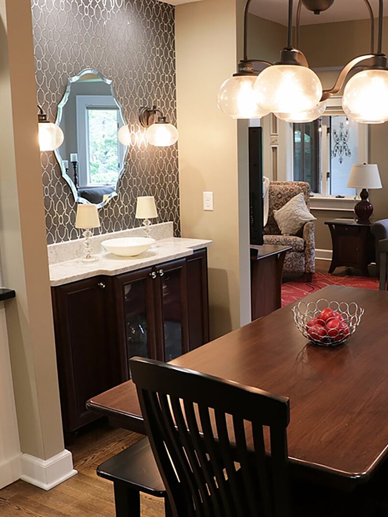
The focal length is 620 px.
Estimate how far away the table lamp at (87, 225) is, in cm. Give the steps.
Endpoints: (87, 203), (87, 261)
Real size ≈ 32.2 cm
Apparent size = 261 - 203 = 58 px
Distance = focal length · real size / apparent size = 620 · 32.2 / 58 = 344.2 cm
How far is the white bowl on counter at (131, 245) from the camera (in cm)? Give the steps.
Endpoints: (101, 243), (155, 243)
Real size ≈ 30.6 cm
Apparent size = 155 - 101 = 54 px
Distance = focal length · real size / apparent size = 620 · 30.6 / 54 = 351.3 cm
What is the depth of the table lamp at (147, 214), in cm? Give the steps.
Endpoints: (146, 195), (146, 237)
Real size ≈ 25.4 cm
Apparent size = 237 - 195 = 42 px
Distance = focal length · real size / apparent size = 620 · 25.4 / 42 = 375.0 cm
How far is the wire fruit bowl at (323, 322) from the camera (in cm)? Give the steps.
Endpoints: (291, 309), (361, 318)
Real size ≈ 26.6 cm
Apparent size = √((361 - 291)² + (318 - 309)²) = 71 px
Distance = focal length · real size / apparent size = 620 · 26.6 / 71 = 232.3 cm
